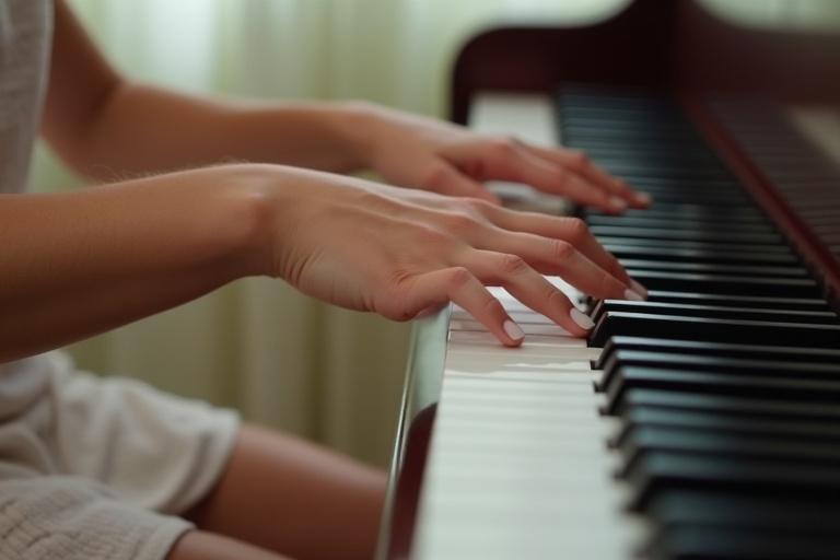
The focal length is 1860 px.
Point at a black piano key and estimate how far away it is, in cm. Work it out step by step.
Pixel: (715, 311)
Edge pixels: (595, 306), (838, 319)
Span in the image = √((838 − 595)² + (319 − 306)²) = 243 px
Physical span ≈ 9.3 cm
Distance from the camera = focal length × physical span ÷ span in the image = 1860 × 9.3 ÷ 243 = 71.2 cm
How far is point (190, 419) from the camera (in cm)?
89.9
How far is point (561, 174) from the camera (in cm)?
88.0
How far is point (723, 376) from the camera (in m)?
0.639
